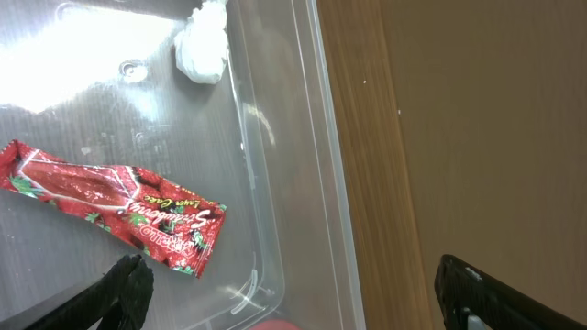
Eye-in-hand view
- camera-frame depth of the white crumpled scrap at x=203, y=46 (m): 0.226
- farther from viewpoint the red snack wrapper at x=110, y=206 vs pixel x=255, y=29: pixel x=255, y=29
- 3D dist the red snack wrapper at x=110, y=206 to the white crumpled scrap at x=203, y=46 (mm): 132
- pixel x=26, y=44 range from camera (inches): 7.3
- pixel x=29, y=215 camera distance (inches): 7.0
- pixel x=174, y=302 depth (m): 0.221
